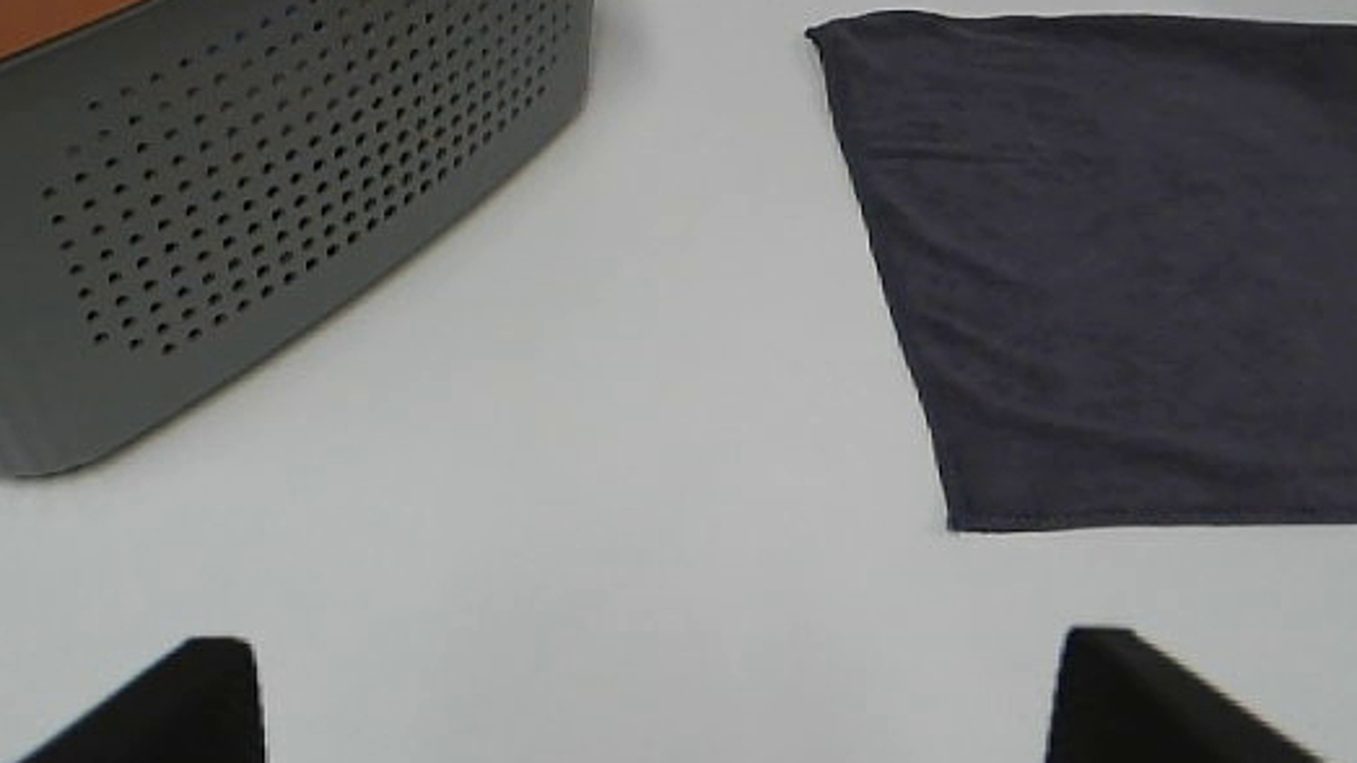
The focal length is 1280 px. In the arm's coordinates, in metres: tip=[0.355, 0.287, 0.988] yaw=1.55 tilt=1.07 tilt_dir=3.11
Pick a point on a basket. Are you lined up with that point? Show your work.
Basket: at (144, 131)
Going straight down, the gripper lands: below the picture
Offset right in the picture: about -0.147 m
Offset up in the picture: about 0.258 m
Picture right, in the arm's axes = (cos(yaw), sin(yaw)) = (cos(1.55), sin(1.55)) = (0.021, 1.000)
Picture up, in the arm's axes = (-sin(yaw), cos(yaw)) = (-1.000, 0.021)
Move = offset right * picture right + offset up * picture up = -0.147 * (0.021, 1.000) + 0.258 * (-1.000, 0.021) = (-0.261, -0.142) m
Target = tip + move = (0.355, 0.287) + (-0.261, -0.142) = (0.094, 0.145) m
Distance to move = sqrt((-0.261)^2 + (-0.142)^2) = 0.297 m
Lined up (within 0.02 m)? 0.297 >= 0.02, so no
